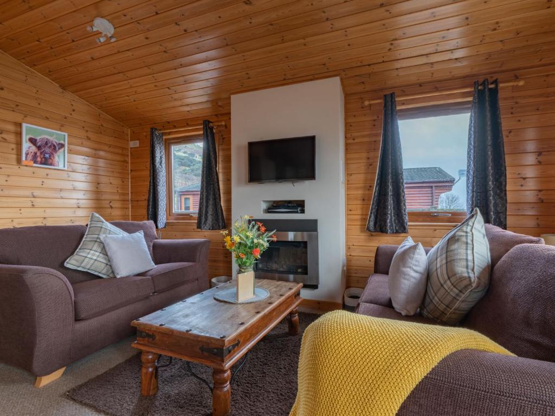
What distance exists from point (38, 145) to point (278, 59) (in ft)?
9.70

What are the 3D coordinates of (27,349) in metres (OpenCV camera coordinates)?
(-1.38, 0.78, 1.61)

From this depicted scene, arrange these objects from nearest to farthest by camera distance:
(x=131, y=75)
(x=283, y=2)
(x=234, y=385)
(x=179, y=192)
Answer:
(x=234, y=385) < (x=283, y=2) < (x=131, y=75) < (x=179, y=192)

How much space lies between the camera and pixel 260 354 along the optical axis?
2000 millimetres

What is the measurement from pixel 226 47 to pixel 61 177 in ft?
8.66

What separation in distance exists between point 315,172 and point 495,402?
2.67 metres

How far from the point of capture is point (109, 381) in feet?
5.57

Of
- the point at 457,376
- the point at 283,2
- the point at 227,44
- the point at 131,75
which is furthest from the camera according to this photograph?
the point at 131,75

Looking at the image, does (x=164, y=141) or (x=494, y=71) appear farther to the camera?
(x=164, y=141)

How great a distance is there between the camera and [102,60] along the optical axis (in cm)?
323

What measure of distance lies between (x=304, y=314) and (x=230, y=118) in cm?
273

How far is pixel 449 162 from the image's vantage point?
316cm

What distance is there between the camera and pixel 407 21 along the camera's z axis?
241 cm

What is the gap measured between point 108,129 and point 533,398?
5.08 metres

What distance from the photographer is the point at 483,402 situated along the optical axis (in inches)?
19.8

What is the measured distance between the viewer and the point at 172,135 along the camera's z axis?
4.38 m

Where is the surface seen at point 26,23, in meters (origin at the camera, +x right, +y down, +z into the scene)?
(-2.43, -1.79, 2.82)

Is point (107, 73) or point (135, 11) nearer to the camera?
point (135, 11)

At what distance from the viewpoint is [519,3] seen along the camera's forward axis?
2203 mm

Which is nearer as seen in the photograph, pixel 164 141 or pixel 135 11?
pixel 135 11

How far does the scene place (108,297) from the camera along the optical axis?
2.01m

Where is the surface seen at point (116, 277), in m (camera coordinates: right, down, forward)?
(-1.30, 0.56, 2.35)

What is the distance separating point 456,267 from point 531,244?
0.90 feet
